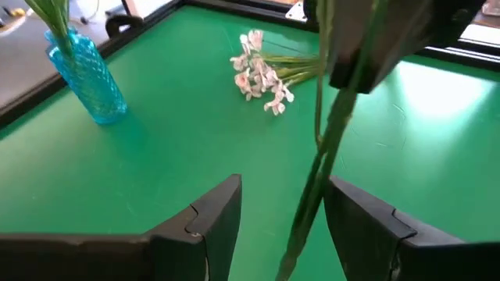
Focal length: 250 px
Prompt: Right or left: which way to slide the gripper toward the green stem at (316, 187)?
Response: Confirmed: right.

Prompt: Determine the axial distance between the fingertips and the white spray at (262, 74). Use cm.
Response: 32.6 centimeters from the fingertips.

